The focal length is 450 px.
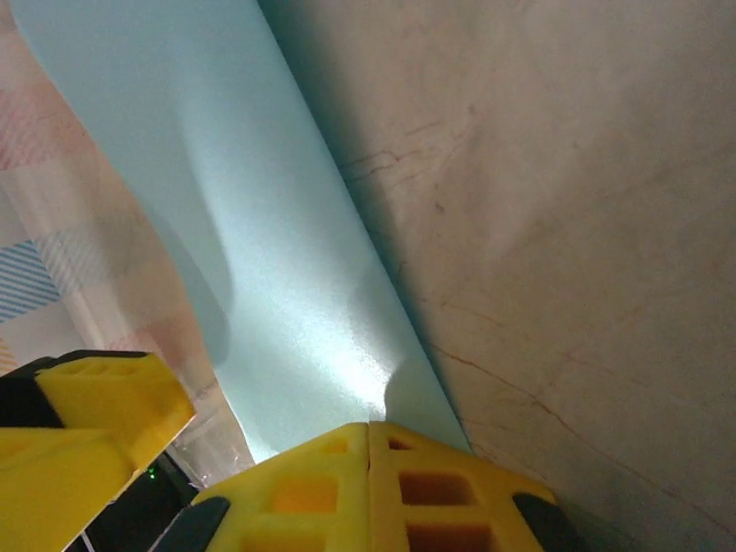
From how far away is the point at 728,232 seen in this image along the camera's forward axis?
36mm

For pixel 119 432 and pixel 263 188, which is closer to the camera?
pixel 263 188

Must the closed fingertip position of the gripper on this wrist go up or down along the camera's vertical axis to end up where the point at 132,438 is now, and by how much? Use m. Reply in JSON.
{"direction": "down", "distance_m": 0.024}

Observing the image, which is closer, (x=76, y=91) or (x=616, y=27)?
(x=616, y=27)

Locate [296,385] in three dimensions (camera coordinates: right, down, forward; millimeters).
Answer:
(-16, 27, 111)

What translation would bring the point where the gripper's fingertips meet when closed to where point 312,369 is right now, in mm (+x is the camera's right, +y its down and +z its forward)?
(-13, -15, 8)

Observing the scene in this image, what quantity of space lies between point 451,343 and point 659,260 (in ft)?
0.102

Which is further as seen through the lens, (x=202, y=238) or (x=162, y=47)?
(x=202, y=238)

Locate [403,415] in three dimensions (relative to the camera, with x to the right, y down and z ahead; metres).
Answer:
(0.007, 0.025, 0.083)

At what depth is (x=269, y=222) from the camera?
8.6 centimetres

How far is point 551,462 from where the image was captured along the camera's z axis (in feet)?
0.202

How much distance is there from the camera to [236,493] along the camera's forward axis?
65 millimetres

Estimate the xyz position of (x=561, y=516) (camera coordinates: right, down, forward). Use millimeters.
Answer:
(26, 31, 58)

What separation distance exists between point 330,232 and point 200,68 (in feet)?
0.126

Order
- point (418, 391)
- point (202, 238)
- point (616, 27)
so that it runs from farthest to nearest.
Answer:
point (202, 238)
point (418, 391)
point (616, 27)

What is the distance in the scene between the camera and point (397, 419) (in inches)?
3.33

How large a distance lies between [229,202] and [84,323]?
1.496 ft

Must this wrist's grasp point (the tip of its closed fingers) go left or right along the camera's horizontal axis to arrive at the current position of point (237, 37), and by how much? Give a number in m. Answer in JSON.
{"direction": "left", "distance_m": 0.021}

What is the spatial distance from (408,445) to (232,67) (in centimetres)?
7.0

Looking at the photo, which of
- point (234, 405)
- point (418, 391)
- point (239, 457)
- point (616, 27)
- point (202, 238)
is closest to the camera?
point (616, 27)

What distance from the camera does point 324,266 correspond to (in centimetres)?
7.9

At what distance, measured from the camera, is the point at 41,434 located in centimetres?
12.8

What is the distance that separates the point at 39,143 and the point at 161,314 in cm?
12.7

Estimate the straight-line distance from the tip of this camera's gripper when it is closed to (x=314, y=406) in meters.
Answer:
0.021

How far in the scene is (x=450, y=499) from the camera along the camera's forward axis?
0.235ft

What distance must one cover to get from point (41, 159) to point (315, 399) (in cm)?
24.3

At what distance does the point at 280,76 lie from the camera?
6.6 cm
